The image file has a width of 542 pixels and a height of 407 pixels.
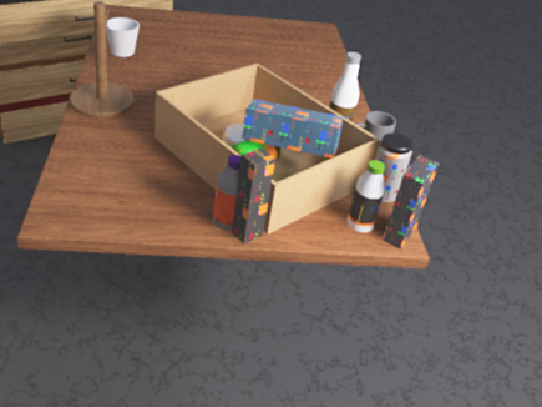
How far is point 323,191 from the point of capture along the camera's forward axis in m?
1.275

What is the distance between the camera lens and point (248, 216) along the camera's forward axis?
1.145 m

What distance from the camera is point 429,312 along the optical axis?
7.218 ft

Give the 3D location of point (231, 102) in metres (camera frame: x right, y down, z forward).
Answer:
(-0.100, -0.250, 1.536)

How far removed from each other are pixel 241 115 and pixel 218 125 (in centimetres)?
7.9

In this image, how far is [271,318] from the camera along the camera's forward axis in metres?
2.078

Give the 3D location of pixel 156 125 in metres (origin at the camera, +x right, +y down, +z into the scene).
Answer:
(-0.262, -0.178, 1.404)

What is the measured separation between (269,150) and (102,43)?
0.470 metres

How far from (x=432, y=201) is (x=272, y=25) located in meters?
1.129

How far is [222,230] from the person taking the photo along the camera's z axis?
121.0 cm

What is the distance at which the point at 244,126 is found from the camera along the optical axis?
1.310 meters

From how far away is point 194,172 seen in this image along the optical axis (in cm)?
134.3

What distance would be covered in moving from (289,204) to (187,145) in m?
0.277

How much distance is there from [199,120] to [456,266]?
1337 millimetres

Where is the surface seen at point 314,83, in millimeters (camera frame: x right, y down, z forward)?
(123, -340, 1748)

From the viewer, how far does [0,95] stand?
2507mm

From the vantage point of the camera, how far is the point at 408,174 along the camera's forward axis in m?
1.151

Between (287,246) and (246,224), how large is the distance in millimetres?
99
